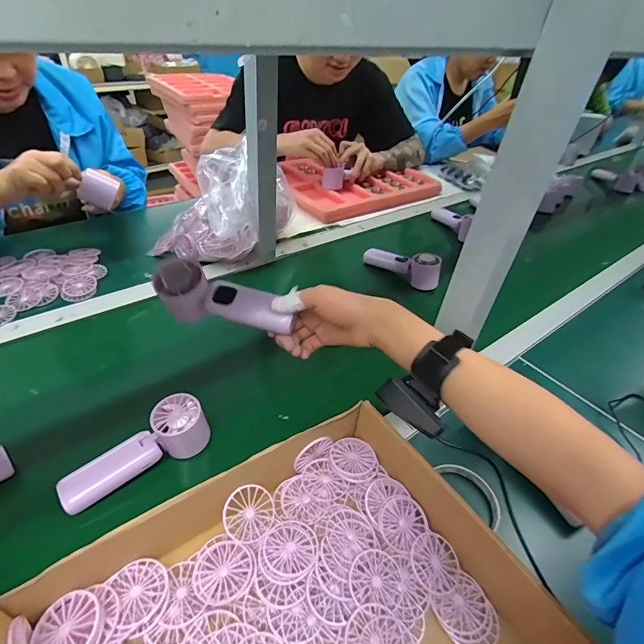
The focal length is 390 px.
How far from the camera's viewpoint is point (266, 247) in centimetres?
75.9

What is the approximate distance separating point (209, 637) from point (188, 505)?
10.1 centimetres

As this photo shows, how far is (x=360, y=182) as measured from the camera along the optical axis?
3.441ft

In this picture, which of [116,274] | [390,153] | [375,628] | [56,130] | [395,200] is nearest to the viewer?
[375,628]

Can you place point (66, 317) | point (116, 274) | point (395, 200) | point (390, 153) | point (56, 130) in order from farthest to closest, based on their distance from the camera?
1. point (390, 153)
2. point (395, 200)
3. point (56, 130)
4. point (116, 274)
5. point (66, 317)

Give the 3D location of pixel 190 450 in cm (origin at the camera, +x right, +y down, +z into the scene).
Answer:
(-15.3, 15.0, 45.9)

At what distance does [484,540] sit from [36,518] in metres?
0.510

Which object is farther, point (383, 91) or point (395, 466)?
point (383, 91)

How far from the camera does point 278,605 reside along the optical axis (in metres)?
0.335

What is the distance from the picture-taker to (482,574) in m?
0.357

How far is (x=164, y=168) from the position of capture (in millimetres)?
1832

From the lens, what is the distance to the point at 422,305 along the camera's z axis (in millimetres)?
787

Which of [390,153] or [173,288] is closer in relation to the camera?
[173,288]

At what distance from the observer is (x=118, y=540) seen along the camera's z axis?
323mm

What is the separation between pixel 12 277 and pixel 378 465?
67.1cm

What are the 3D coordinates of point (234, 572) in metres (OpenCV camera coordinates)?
(-0.078, 0.224, 0.350)

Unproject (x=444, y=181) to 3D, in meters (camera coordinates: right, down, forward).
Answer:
(0.373, -0.427, 1.194)

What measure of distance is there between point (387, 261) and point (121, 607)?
0.653 m

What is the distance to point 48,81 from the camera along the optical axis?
2.584ft

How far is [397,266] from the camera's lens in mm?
769

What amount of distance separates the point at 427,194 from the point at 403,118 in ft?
0.964

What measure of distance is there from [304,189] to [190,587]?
875 millimetres
